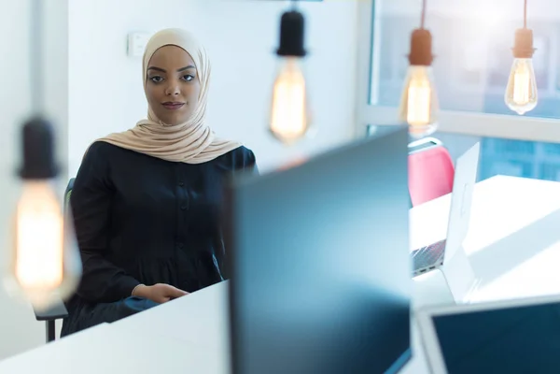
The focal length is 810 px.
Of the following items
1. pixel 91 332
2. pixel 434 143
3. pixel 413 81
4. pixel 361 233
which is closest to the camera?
pixel 361 233

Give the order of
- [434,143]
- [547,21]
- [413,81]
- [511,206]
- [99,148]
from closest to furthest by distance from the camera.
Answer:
[413,81] < [99,148] < [511,206] < [434,143] < [547,21]

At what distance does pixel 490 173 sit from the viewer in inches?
168

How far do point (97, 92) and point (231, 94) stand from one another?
2.76ft

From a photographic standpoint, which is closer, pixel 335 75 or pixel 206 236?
pixel 206 236

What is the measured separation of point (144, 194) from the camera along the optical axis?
7.44ft

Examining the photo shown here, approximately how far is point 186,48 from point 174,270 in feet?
2.08

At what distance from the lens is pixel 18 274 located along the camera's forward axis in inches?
40.6

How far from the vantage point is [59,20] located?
9.52 feet

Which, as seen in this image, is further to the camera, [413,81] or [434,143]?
[434,143]

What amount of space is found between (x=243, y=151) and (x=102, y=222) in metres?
0.47

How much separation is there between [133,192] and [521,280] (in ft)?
3.47

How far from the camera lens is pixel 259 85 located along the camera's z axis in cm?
391

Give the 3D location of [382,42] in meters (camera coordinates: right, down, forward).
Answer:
(0.57, -0.81, 4.57)

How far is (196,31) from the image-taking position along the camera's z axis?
348cm

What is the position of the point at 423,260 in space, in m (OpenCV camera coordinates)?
(0.34, 0.18, 1.96)

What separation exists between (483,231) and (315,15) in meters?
2.03

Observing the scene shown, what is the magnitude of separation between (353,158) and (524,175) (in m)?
3.36

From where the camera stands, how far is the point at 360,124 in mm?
4621

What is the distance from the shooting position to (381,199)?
115cm

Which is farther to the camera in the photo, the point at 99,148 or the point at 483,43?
the point at 483,43

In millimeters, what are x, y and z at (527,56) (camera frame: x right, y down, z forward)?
(816, -429, 2682)

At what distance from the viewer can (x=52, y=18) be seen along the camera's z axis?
2902mm
